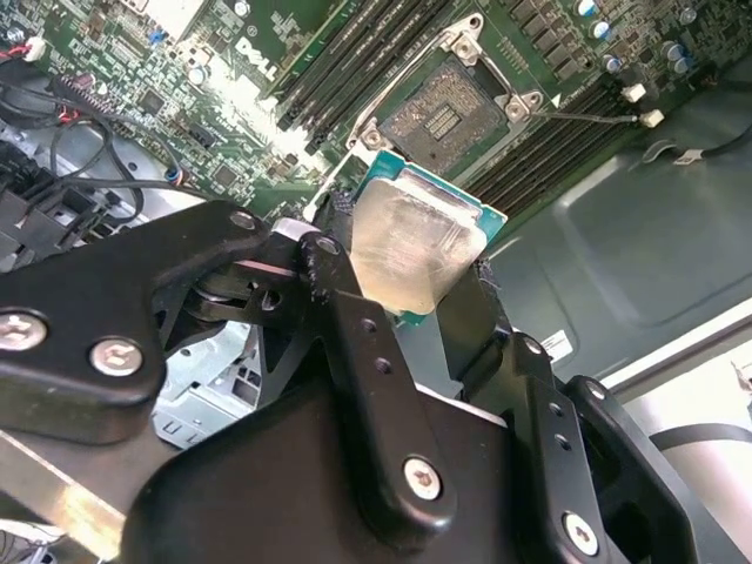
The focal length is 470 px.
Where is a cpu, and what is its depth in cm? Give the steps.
Location: (405, 229)
Edge pixels: (353, 209), (464, 272)
Span in the image = sqrt((464 - 353)^2 + (272 - 209)^2) = 128 px
Physical span: about 4.1 cm
Distance = focal length * physical span / span in the image = 470 * 4.1 / 128 = 15.1 cm
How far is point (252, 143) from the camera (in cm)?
28.8
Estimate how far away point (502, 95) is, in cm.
26.7
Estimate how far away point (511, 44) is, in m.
0.252
